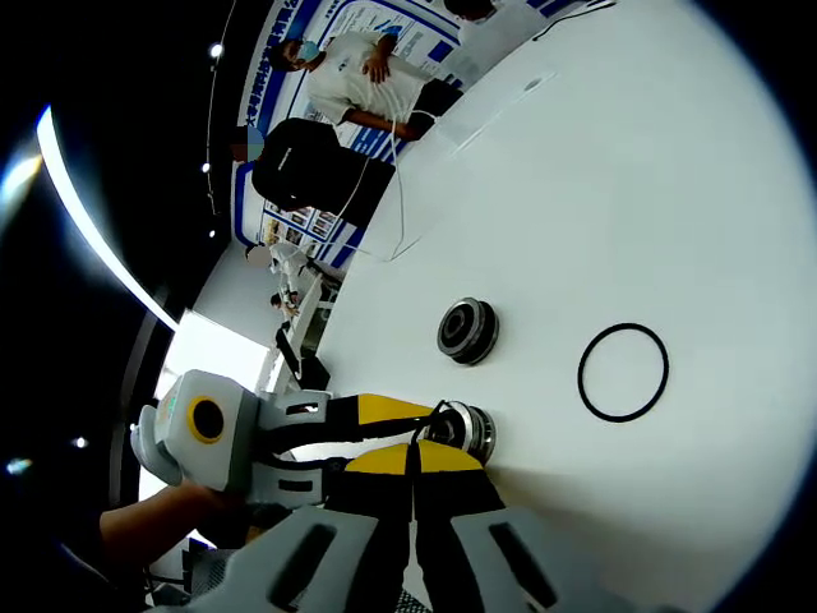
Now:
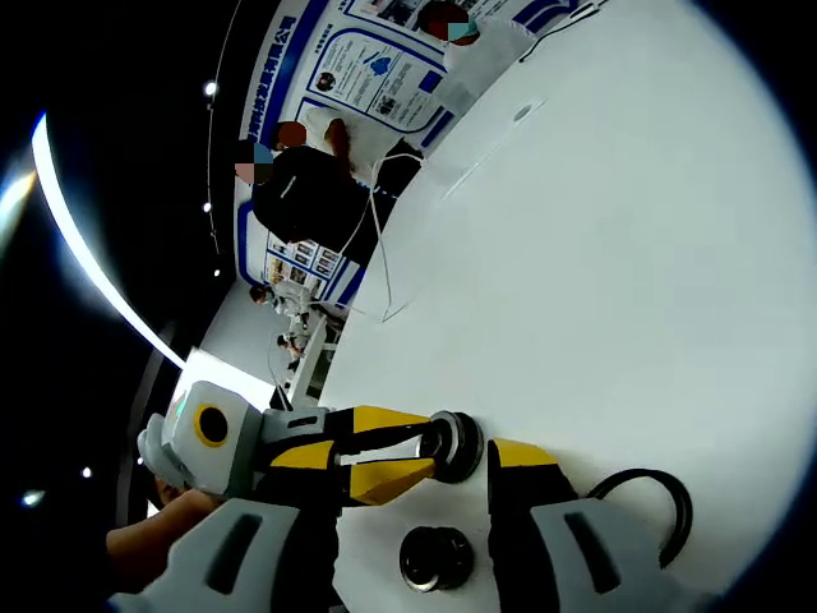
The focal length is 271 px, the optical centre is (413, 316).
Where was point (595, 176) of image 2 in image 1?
[592, 132]
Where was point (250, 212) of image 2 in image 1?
[248, 174]
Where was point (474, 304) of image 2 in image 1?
[486, 227]
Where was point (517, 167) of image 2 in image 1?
[526, 126]
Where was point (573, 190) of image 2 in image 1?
[574, 141]
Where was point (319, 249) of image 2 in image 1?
[316, 211]
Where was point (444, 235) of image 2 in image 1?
[455, 182]
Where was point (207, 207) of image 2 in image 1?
[205, 167]
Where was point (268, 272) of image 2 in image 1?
[264, 233]
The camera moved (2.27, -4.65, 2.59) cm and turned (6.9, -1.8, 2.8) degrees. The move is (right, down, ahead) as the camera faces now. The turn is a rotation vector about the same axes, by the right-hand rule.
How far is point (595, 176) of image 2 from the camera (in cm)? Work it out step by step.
In image 1: (592, 132)
Lens distortion: too large to triangulate
Depth by eye: about 13.3 cm
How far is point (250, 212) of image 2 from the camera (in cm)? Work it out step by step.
In image 1: (248, 174)
Lens distortion: too large to triangulate
Depth by eye: about 266.2 cm
